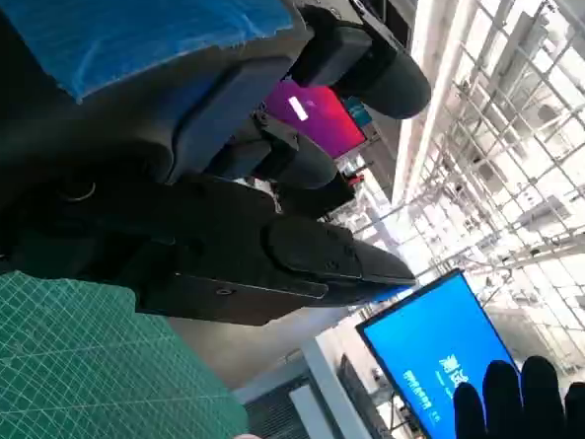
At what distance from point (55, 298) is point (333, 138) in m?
1.49

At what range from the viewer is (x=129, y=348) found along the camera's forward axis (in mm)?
390

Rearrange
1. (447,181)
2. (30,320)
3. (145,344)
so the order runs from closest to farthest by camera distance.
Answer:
(30,320)
(145,344)
(447,181)

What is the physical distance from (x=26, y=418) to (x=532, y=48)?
4014 millimetres

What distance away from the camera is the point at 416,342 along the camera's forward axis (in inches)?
40.97

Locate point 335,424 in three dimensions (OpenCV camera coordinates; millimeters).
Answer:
(108, 510, 959)

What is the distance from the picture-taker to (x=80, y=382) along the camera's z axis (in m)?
0.31

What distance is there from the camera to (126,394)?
35.1 cm

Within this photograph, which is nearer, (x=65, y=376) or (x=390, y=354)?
(x=65, y=376)

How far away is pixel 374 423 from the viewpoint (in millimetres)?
1013

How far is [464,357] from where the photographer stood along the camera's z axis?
1.04 meters

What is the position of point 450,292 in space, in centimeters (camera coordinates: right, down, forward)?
(43.0, 19.9, 105.3)

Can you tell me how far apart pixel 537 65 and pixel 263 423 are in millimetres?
3574

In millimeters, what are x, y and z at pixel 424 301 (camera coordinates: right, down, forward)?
(358, 222, 1048)

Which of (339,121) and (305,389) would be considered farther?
(339,121)

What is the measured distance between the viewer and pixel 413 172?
5.07 meters

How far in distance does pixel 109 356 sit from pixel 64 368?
0.179 ft

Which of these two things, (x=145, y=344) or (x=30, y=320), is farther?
(x=145, y=344)

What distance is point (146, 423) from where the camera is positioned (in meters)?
0.35

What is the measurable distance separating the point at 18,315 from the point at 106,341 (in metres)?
0.09

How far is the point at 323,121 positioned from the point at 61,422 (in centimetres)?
157.2

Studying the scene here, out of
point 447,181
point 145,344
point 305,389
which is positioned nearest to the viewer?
point 145,344

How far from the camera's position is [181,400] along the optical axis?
0.42 meters
